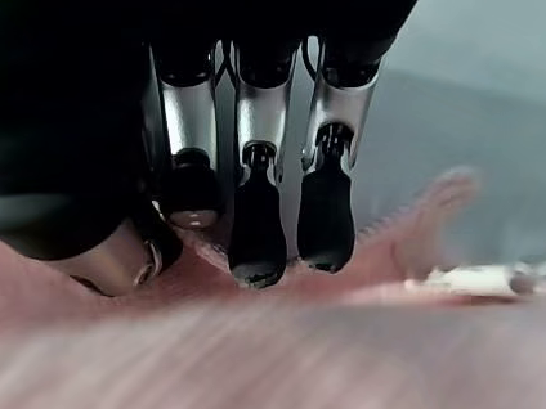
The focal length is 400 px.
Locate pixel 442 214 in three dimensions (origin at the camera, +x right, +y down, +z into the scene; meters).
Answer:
(0.071, 0.005, 0.184)

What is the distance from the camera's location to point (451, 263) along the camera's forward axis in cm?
23.8

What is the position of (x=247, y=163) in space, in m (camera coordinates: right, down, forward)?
(-0.007, -0.011, 0.116)

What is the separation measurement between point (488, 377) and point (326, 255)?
0.090 metres

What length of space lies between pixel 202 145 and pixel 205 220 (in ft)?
0.068

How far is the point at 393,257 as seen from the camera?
14.7 centimetres

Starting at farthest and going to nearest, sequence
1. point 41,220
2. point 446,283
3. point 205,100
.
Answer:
point 446,283 → point 205,100 → point 41,220

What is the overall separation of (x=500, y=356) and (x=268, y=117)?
11.8cm

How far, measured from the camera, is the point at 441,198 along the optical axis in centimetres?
18.2

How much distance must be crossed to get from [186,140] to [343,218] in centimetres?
4.7

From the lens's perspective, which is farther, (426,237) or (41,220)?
(426,237)

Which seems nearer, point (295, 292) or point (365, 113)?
point (365, 113)

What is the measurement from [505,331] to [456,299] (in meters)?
0.022

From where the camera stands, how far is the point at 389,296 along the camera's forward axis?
14.4cm

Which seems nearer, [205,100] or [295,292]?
[205,100]

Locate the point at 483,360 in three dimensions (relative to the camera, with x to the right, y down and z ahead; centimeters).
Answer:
(7.3, 5.5, 14.6)

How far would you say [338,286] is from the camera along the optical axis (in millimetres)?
141

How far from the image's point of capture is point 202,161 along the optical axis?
11.1 centimetres

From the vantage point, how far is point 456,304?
0.477 ft

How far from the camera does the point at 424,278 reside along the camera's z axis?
14.7 cm

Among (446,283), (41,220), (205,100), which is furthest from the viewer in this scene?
(446,283)

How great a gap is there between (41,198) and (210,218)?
0.041 meters

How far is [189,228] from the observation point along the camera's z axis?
115mm
